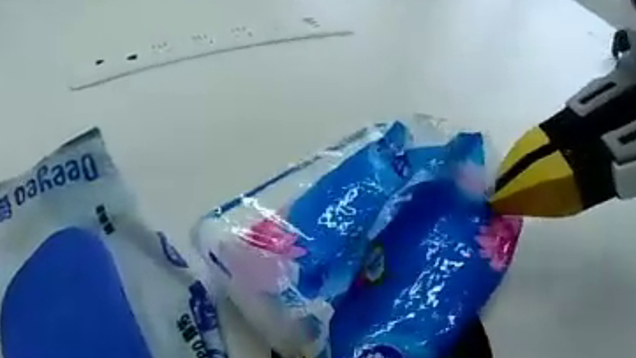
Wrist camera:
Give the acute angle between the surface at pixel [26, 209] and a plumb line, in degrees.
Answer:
72 deg
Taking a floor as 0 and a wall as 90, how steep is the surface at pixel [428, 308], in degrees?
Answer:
11 deg
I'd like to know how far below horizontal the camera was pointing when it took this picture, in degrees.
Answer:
45 deg
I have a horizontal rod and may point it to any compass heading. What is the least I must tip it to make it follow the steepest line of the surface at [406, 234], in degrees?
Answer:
37 deg
